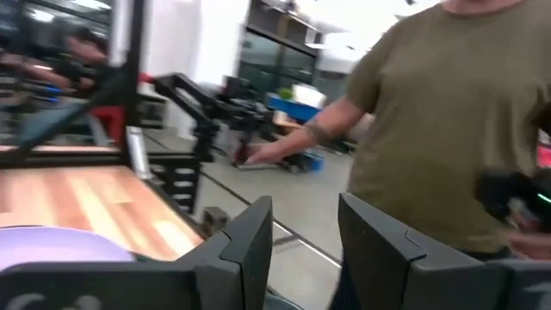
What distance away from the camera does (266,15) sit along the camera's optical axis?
5.447 metres

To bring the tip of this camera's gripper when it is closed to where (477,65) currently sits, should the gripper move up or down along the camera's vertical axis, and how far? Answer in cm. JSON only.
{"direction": "up", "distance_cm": 19.1}

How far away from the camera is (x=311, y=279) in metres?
1.988

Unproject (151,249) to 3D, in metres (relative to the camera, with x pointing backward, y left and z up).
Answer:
(-0.434, 0.198, -0.143)

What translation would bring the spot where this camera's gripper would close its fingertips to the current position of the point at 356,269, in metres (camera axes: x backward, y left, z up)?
(0.024, -0.014, -0.015)

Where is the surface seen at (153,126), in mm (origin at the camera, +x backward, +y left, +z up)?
(-5501, 2464, 634)

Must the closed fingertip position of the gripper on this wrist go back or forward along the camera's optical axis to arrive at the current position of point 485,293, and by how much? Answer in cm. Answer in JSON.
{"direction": "back", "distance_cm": 7.0}

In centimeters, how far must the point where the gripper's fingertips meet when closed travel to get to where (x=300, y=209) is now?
316.3

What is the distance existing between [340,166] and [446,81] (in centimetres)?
553.4

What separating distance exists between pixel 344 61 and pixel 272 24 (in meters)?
1.658

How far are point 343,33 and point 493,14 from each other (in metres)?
5.691

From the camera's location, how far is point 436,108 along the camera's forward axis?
0.542m

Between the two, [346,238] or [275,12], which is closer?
[346,238]

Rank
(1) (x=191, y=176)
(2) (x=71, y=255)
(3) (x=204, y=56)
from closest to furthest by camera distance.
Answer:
(2) (x=71, y=255), (1) (x=191, y=176), (3) (x=204, y=56)

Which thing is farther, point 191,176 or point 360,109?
point 191,176

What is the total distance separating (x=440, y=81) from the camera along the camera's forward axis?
21.20 inches

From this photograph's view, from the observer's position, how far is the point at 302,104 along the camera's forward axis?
448.8 cm

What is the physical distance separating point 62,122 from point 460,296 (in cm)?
82.4

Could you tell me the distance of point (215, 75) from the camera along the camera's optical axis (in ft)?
16.072

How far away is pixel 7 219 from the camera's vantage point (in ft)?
1.414

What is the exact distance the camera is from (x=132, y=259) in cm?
34.0

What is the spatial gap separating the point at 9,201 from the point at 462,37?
0.882m

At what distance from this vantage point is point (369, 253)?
0.076 metres

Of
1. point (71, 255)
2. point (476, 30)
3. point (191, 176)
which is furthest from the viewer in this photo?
point (191, 176)

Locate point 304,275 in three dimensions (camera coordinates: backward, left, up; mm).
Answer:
(-2017, -191, -849)

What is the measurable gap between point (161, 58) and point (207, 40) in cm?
82.5
